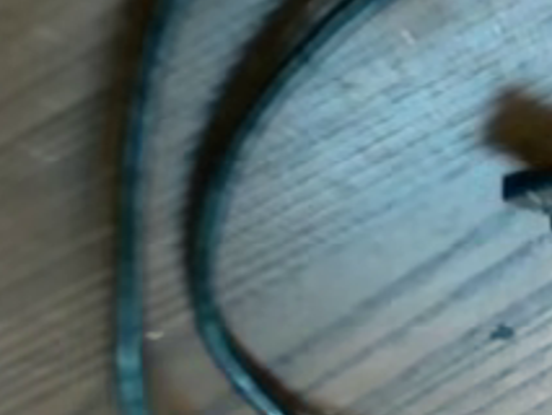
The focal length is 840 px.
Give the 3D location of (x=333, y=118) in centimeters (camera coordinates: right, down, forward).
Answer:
(0.9, -1.4, 12.6)

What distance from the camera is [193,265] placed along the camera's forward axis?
0.142 meters

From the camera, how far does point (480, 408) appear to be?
0.175 metres

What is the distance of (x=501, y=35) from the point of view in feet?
0.390

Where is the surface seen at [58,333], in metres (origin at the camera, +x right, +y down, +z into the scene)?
(-0.037, 0.021, 0.150)

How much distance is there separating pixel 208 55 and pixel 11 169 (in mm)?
35

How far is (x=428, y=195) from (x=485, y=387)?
54 millimetres

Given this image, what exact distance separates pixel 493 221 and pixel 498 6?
4.1cm

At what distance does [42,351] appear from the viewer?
0.152m

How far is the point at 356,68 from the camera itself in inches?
4.75

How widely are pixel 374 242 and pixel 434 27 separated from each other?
0.041 metres

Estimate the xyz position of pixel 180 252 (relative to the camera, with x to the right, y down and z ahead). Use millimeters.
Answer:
(-16, 7, 140)

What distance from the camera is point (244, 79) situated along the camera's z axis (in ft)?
0.394

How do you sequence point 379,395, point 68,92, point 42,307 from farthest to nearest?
point 379,395
point 42,307
point 68,92

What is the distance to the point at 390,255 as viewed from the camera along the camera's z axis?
14.5cm

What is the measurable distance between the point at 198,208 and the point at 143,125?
18mm

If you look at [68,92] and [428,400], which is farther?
[428,400]

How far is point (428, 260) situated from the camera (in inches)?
5.77

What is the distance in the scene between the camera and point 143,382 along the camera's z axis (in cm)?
16.0

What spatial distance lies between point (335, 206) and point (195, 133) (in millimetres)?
27

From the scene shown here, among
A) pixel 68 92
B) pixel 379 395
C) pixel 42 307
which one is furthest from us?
pixel 379 395

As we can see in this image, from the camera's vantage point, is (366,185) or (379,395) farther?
(379,395)
